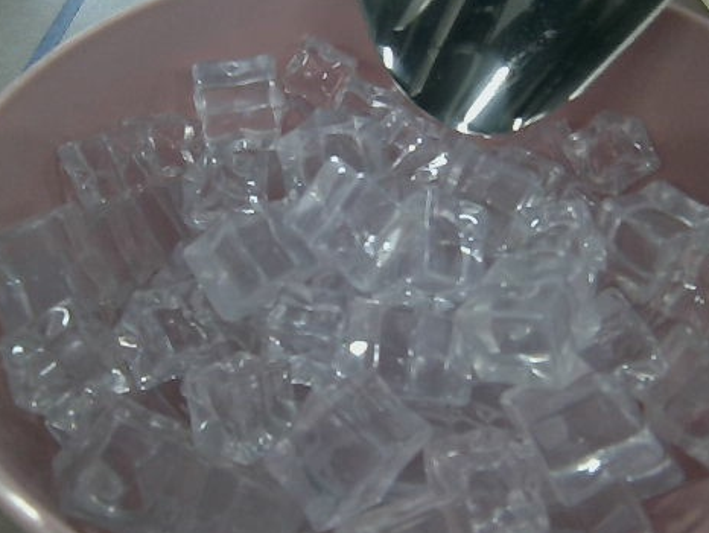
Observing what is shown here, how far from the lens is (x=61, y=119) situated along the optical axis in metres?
0.188

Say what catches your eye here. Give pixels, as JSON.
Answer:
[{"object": "ice", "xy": [361, 352]}]

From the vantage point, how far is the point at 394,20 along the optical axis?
0.598 feet

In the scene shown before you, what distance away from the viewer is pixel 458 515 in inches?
5.61

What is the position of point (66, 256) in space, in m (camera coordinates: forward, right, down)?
(0.167, -0.069, -0.002)

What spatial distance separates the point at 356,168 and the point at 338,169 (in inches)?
0.99

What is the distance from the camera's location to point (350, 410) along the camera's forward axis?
15.3 cm

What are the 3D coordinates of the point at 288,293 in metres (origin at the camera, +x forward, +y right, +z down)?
(0.173, -0.016, 0.007)

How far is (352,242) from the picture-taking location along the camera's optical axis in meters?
0.175

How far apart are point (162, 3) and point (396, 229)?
10.0cm

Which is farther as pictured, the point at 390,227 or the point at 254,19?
the point at 254,19

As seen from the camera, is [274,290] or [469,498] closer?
[469,498]

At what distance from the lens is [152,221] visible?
0.190 m

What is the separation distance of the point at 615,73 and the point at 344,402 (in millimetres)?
131

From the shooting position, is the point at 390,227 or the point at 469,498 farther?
the point at 390,227

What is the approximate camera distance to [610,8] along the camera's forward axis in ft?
0.532

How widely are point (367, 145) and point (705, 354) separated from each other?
0.103m

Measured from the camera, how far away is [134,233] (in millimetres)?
187
